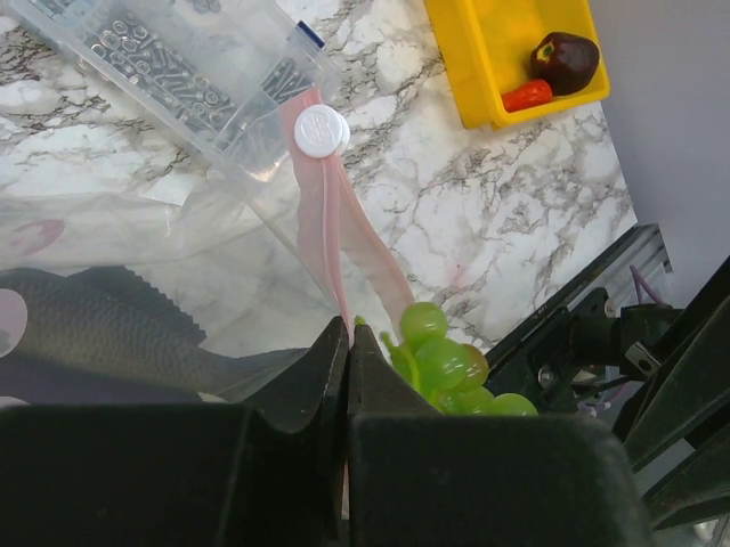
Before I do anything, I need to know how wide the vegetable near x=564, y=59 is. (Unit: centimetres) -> 8.0 cm
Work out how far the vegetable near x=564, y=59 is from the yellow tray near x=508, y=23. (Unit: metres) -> 0.093 m
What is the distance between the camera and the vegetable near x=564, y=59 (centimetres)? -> 54.0 cm
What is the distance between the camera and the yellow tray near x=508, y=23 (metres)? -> 0.575 m
